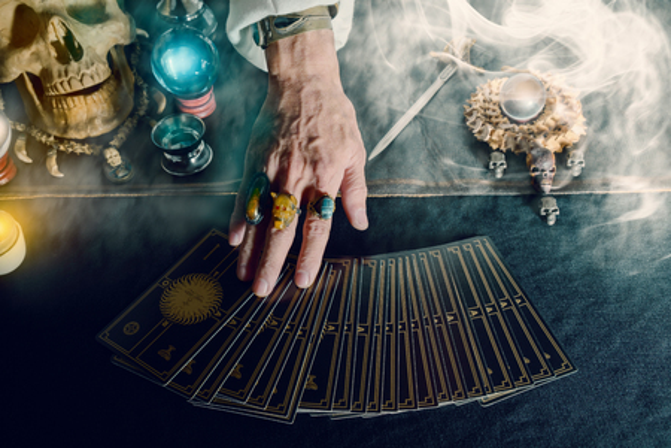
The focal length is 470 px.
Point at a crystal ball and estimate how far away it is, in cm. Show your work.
Location: (185, 61)
Edge pixels: (169, 30), (202, 94)
Size in pixels = √((202 − 169)² + (94 − 30)²) = 72 px
Real size ≈ 6.0 cm
Distance = focal length × real size / size in pixels = 470 × 6.0 / 72 = 39.2 cm
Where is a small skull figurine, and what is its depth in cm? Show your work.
Location: (542, 168)
Edge pixels: (539, 147), (545, 193)
Size in pixels = √((545 − 539)² + (193 − 147)²) = 46 px
Real size ≈ 3.8 cm
Distance = focal length × real size / size in pixels = 470 × 3.8 / 46 = 38.8 cm
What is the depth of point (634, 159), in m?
0.42
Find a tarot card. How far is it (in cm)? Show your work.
Location: (533, 326)
Edge pixels: (486, 238), (550, 380)
Size in pixels = √((550 − 486)² + (380 − 238)²) = 156 px
Real size ≈ 11.1 cm
Distance = focal length × real size / size in pixels = 470 × 11.1 / 156 = 33.4 cm
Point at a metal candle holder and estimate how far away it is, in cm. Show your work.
Location: (182, 144)
Edge pixels: (169, 115), (194, 173)
Size in pixels = √((194 − 169)² + (173 − 115)²) = 63 px
Real size ≈ 5.3 cm
Distance = focal length × real size / size in pixels = 470 × 5.3 / 63 = 39.5 cm
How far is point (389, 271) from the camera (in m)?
0.37
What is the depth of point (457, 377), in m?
0.33
